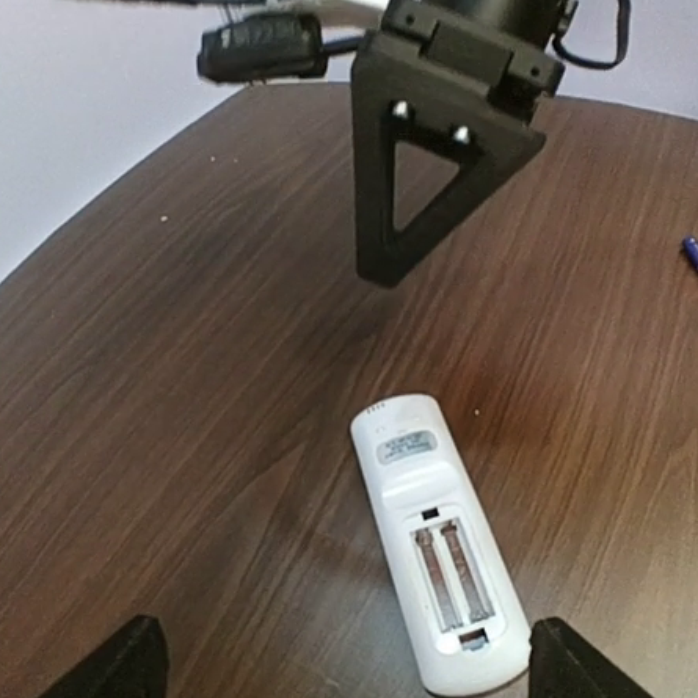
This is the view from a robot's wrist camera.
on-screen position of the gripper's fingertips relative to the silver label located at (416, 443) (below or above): Below.
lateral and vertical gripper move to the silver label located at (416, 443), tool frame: Right by 0.031 metres, down by 0.038 metres.
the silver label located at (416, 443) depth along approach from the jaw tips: 0.139 metres.
